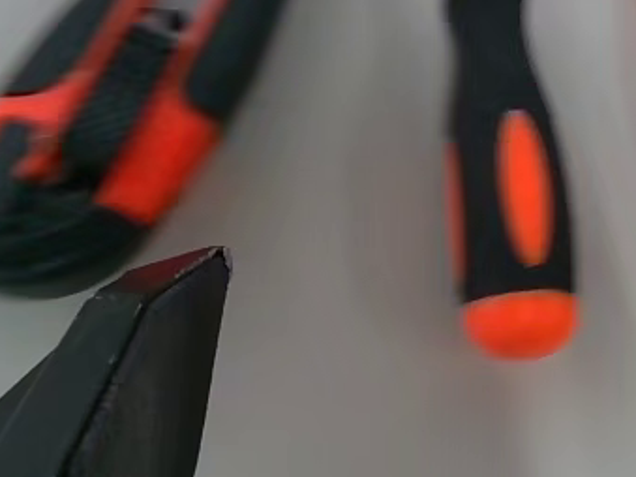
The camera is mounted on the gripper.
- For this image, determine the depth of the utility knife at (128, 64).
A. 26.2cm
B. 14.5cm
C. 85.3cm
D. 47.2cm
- B
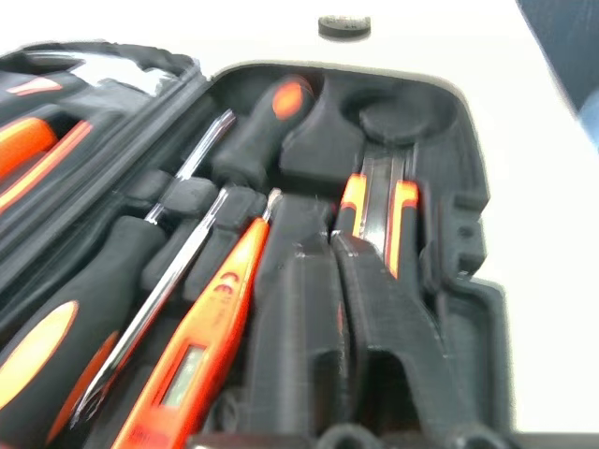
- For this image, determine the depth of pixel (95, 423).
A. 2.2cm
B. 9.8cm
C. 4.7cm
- B
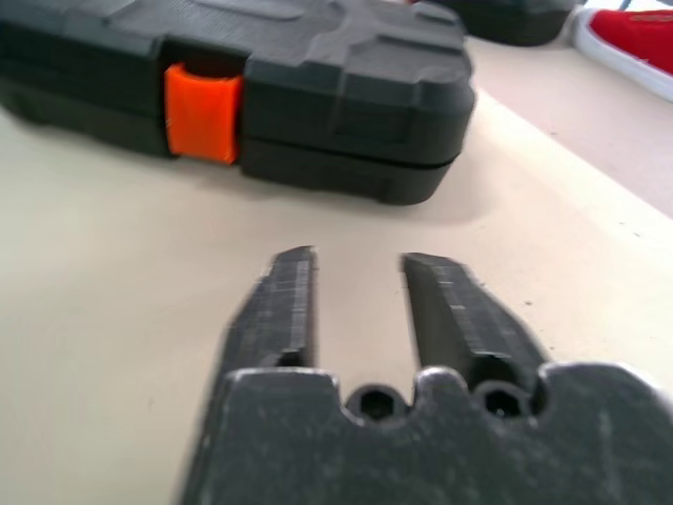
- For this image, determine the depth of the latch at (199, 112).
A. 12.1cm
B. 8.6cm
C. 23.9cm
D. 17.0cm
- D
